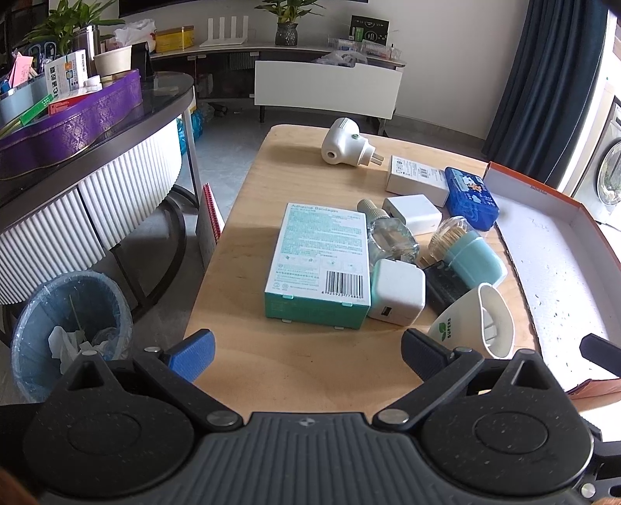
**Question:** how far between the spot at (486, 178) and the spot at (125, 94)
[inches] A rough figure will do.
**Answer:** I get 22 in.

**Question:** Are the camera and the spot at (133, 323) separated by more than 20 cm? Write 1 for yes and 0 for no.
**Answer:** 1

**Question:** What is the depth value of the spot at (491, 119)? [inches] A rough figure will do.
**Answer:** Roughly 54 in.

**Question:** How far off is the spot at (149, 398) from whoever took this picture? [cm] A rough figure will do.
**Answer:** About 6 cm.

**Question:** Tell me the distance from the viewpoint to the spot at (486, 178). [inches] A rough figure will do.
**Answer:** Roughly 14 in from the viewpoint.

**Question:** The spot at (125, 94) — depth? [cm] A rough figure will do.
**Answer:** I'd say 31 cm.

